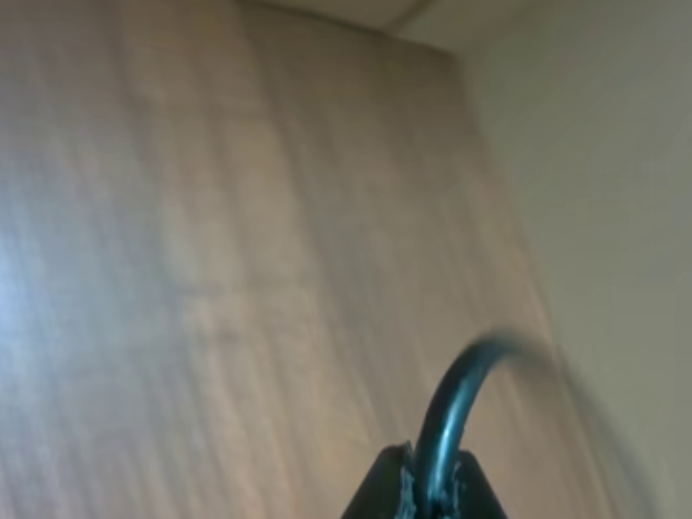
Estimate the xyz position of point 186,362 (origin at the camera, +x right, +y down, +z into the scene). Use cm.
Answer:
(-9.2, 6.1, 38.3)

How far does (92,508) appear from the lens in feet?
1.072

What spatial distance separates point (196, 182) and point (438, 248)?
22.9cm

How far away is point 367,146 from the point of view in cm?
55.2

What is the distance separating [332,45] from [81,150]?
264mm

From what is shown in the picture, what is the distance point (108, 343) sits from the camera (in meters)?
0.360

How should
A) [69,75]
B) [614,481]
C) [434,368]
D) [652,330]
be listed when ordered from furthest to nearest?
[614,481] → [652,330] → [434,368] → [69,75]

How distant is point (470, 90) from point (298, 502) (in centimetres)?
47.3

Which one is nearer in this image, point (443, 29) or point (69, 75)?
point (69, 75)

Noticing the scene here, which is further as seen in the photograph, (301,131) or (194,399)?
(301,131)

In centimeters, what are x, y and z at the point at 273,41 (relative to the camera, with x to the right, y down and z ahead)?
(-5.8, -18.0, 52.4)

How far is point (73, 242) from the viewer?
0.369 m

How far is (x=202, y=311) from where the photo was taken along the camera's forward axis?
401 mm

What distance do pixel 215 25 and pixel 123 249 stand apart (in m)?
0.206

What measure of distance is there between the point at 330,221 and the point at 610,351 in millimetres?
304

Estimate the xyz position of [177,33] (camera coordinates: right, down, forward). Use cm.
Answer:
(-11.9, -16.3, 46.6)

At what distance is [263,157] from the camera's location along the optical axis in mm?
475

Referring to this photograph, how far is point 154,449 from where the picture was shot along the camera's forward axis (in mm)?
354

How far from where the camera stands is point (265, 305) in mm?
430

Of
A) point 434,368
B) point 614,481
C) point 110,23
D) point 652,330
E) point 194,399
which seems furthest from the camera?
point 614,481

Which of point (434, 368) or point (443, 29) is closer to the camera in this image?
point (434, 368)

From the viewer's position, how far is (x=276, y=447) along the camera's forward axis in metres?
0.398

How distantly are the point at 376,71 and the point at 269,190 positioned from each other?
0.664ft
